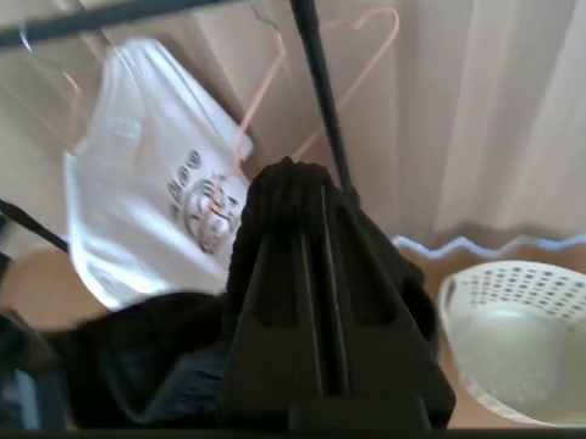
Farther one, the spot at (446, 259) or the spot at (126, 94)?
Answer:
spot at (446, 259)
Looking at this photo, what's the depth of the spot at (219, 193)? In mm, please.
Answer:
785
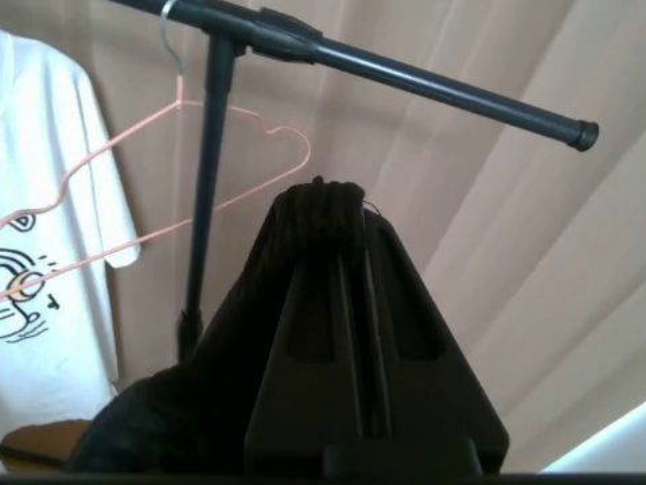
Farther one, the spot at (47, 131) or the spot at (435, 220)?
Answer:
spot at (435, 220)
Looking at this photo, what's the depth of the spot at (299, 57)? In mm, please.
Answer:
333
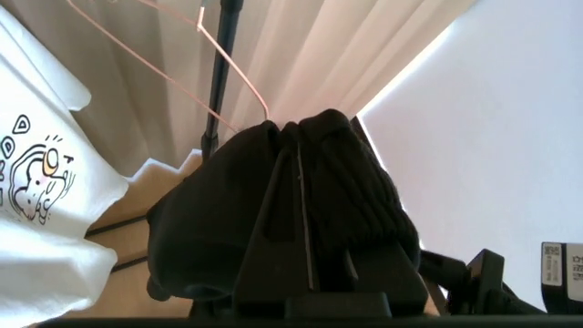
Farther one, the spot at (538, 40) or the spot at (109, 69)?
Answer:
spot at (538, 40)
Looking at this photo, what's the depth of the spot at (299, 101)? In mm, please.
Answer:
1179
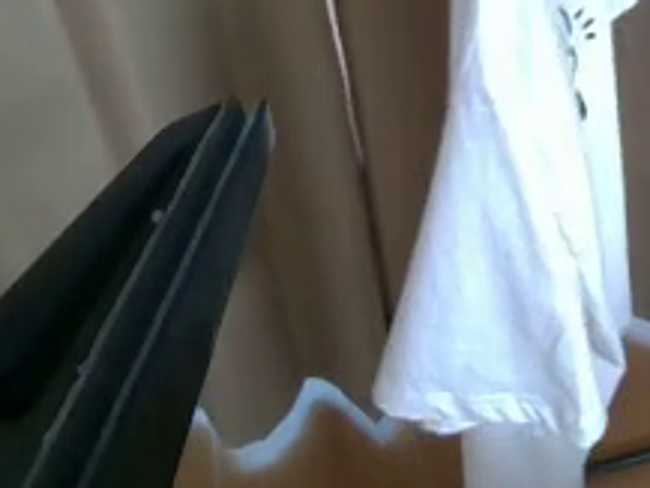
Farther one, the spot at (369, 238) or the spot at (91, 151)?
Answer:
spot at (369, 238)
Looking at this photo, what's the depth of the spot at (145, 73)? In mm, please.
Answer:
955
